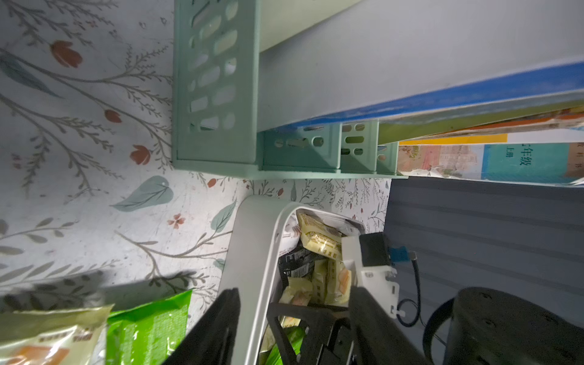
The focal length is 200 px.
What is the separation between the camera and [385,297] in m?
0.197

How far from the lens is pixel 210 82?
113mm

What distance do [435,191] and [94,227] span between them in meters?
0.687

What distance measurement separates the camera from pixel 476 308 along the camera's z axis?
147 mm

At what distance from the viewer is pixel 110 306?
0.114 metres

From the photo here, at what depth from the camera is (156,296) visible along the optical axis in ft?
0.478

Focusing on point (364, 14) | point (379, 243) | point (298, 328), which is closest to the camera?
point (364, 14)

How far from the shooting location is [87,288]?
0.386ft

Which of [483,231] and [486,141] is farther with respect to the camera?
[483,231]

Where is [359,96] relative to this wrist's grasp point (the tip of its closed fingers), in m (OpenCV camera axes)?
(0.033, -0.090, 0.004)

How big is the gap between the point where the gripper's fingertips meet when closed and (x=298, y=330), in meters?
0.189

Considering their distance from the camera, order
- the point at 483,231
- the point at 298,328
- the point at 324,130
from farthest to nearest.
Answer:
the point at 483,231 > the point at 298,328 > the point at 324,130

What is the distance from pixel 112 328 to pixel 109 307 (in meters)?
0.018

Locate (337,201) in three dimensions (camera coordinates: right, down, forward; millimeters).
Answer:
(78, 30, 343)

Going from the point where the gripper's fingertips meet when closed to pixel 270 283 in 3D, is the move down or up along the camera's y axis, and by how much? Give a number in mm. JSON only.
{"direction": "down", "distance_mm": 20}

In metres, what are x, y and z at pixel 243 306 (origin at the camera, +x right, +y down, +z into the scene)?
(-0.038, 0.093, 0.163)

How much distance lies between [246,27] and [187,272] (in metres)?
0.162

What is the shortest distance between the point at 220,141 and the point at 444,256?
62.5cm

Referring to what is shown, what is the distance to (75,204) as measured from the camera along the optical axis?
0.112 m

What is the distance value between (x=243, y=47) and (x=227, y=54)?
1.3cm

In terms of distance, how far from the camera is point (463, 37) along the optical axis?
0.073 m

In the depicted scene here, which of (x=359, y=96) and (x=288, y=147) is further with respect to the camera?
(x=288, y=147)

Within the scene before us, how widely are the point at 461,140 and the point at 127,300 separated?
0.369 metres

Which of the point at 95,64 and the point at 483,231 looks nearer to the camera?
the point at 95,64

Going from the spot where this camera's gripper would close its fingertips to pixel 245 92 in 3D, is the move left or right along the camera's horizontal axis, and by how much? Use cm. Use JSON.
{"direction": "left", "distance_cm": 2.1}

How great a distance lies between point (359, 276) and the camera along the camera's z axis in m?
0.208

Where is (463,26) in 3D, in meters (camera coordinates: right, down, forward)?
(0.061, -0.052, 0.073)
